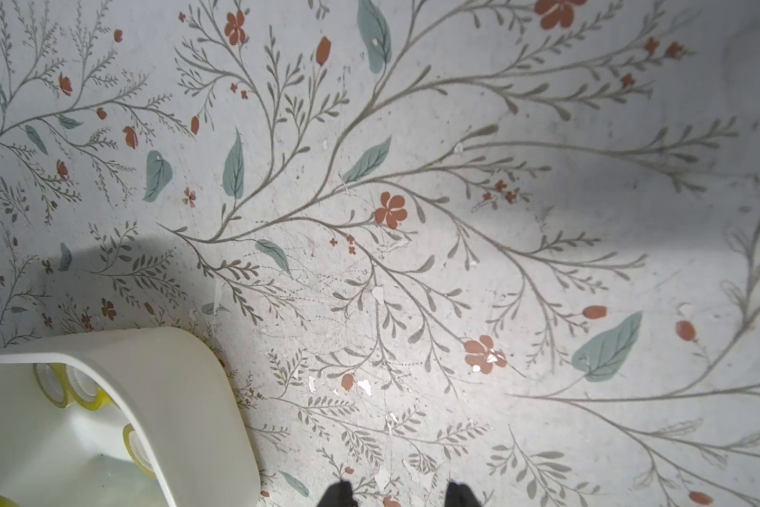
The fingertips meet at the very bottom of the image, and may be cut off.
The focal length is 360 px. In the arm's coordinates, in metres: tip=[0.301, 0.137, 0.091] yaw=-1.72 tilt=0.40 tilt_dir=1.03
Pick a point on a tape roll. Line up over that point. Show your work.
Tape roll: at (49, 373)
Spot straight below the gripper: (469, 358)
Offset right in the image ~ -0.342 m
Offset up in the image ~ -0.070 m
Image right, in the arm's axes = (cos(yaw), sin(yaw)) = (cos(-1.72), sin(-1.72)) = (-0.149, -0.989)
Image up, in the arm's axes = (-sin(yaw), cos(yaw)) = (0.989, -0.149)
Move = offset right * image right + offset up * image up = -0.342 * (-0.149, -0.989) + (-0.070) * (0.989, -0.149) = (-0.018, 0.349) m
New position = tip + move = (0.301, 0.137) + (-0.018, 0.349) = (0.283, 0.486) m
Length of the move = sqrt((-0.018)**2 + 0.349**2) = 0.349 m
Lined up before moving (within 0.02 m)? 0.349 >= 0.02, so no
